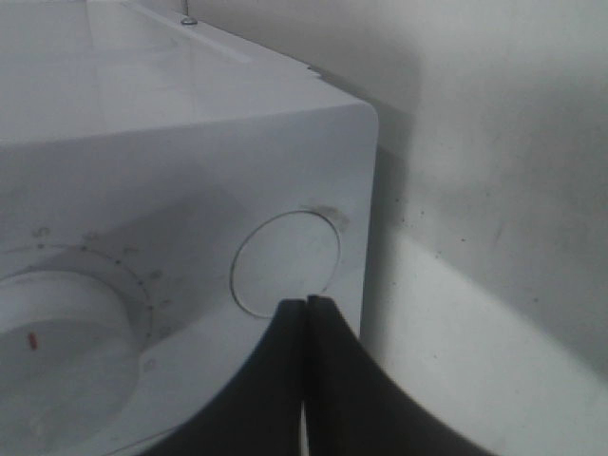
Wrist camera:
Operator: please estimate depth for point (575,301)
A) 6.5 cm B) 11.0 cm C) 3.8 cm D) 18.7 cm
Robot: B)
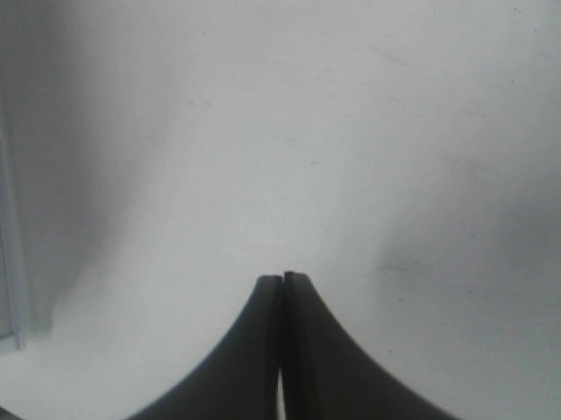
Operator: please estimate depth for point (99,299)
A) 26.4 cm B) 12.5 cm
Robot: A)
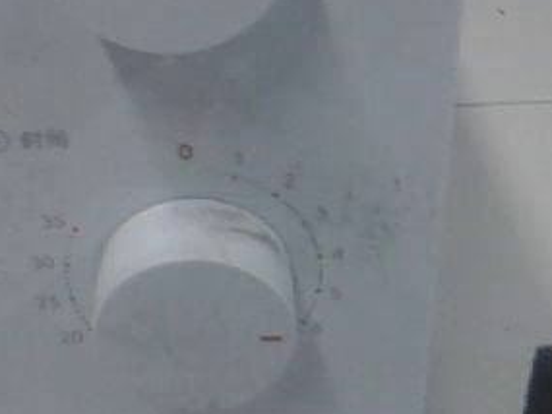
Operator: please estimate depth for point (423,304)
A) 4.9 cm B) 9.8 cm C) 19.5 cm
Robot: C)
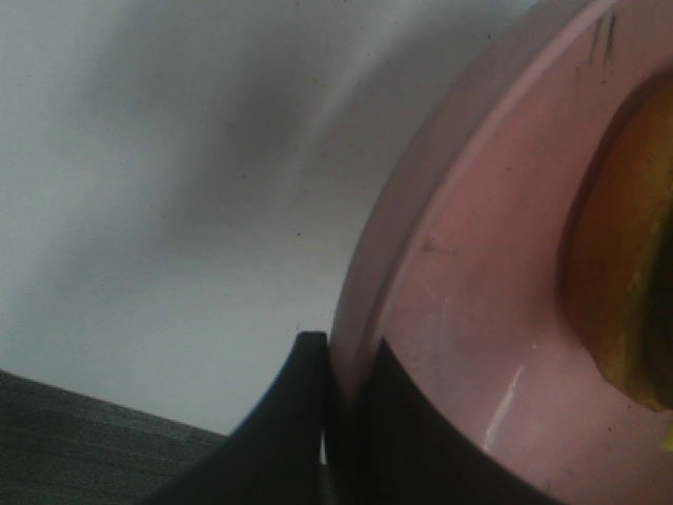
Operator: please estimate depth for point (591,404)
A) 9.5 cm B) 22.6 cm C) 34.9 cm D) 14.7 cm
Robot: D)
